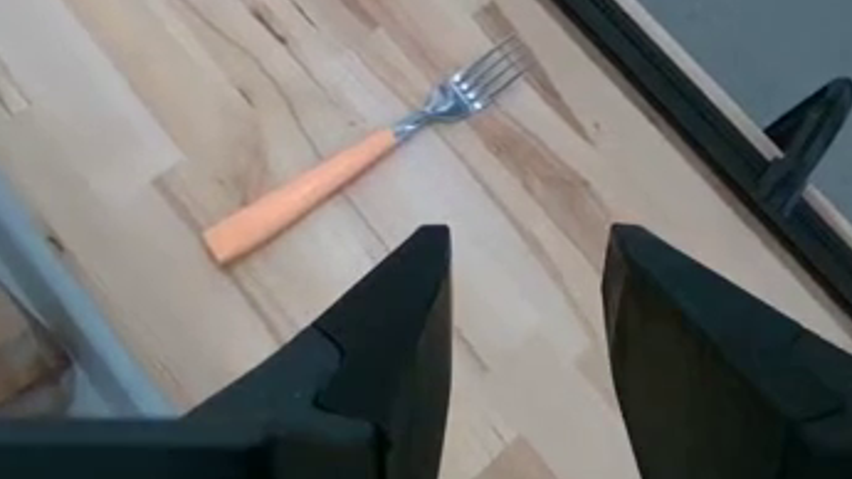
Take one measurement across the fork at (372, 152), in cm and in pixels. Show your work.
Physical size ≈ 20.9 cm
Opposite edges: (212, 255), (526, 54)
Size in pixels = sqrt((526 - 212)^2 + (255 - 54)^2) = 373 px
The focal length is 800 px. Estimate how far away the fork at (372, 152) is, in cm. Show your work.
Distance = focal length * physical size / size in pixels = 800 * 20.9 / 373 = 44.8 cm
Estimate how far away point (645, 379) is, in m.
0.09
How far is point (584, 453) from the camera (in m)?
0.39
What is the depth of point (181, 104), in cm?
42.8
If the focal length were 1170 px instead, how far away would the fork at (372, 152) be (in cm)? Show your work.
Distance = focal length * physical size / size in pixels = 1170 * 20.9 / 373 = 65.6 cm
